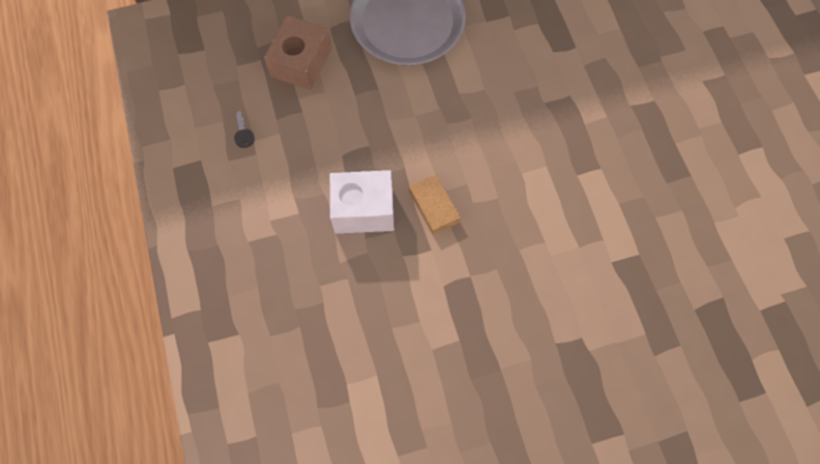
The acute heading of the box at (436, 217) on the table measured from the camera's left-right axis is 63°.
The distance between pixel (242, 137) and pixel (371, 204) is 18.2 centimetres.
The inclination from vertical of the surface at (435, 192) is 90°.
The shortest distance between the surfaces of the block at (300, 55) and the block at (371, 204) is 12.9 centimetres.
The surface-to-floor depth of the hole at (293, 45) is 2.2 centimetres.
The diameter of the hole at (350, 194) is 2.5 centimetres.
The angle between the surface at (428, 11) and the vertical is 90°.
